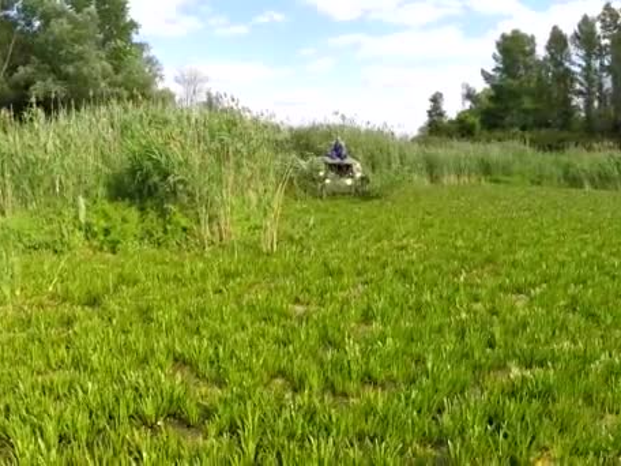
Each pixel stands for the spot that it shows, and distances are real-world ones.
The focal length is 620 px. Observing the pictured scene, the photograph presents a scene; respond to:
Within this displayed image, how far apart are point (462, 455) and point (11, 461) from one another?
6.23 ft

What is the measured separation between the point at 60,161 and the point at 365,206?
6614 mm

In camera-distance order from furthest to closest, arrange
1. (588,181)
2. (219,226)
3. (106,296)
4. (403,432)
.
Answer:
(588,181), (219,226), (106,296), (403,432)

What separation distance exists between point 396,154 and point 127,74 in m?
21.0

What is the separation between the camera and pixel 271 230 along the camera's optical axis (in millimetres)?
7847

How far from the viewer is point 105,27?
3988 centimetres

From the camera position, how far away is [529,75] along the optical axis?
6682 centimetres

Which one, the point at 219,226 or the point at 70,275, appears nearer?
the point at 70,275

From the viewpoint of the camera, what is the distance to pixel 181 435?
9.28 ft

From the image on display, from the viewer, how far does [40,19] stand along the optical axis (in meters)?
35.9

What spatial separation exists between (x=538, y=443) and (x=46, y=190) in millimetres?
8473

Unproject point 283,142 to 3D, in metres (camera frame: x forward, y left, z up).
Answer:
(14.18, 0.62, 2.09)

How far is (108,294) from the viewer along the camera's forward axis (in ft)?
17.9

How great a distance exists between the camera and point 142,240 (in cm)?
807

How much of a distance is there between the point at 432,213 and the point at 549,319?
24.8ft

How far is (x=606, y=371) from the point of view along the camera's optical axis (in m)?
3.56

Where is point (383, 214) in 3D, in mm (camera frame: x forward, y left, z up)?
(11831, -1380, 351)

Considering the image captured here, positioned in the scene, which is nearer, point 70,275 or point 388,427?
point 388,427

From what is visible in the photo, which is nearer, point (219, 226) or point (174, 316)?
point (174, 316)

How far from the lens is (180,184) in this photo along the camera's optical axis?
856 centimetres

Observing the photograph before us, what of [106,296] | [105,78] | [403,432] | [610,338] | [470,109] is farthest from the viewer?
[470,109]

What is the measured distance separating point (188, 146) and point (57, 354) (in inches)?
209

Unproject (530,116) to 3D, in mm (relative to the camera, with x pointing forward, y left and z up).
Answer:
(63379, -22068, 11721)
